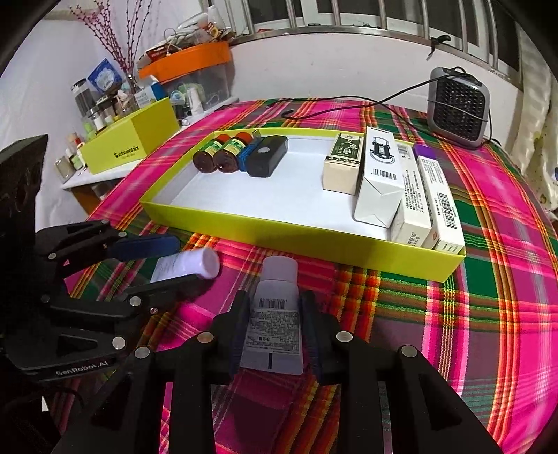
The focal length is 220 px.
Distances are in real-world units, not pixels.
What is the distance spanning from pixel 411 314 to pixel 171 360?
136 millimetres

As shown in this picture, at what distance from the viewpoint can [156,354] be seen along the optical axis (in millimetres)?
68

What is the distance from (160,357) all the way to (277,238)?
0.105 meters

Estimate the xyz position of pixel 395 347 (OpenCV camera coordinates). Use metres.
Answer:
(0.071, 0.064, 0.103)

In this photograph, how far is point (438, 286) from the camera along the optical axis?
0.120 meters

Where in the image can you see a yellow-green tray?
(314, 251)

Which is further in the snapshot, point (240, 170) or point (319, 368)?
point (240, 170)

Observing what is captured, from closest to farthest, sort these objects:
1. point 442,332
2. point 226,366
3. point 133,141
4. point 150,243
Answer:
point 226,366 → point 442,332 → point 150,243 → point 133,141

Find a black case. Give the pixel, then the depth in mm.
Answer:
(267, 155), 210 mm

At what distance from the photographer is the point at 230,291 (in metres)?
0.147

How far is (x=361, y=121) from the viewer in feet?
1.040

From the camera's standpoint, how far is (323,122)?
318 mm

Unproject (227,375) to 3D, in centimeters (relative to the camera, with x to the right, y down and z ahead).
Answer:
(-1.8, 4.8, 6.5)

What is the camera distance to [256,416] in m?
0.091

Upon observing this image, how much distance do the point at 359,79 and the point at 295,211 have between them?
2.000ft

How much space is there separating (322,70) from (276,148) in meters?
0.536

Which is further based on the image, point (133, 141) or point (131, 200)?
point (133, 141)

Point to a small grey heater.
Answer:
[459,105]

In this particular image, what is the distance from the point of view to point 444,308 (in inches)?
4.30

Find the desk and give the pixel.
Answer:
[488,314]

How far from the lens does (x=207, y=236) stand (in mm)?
183
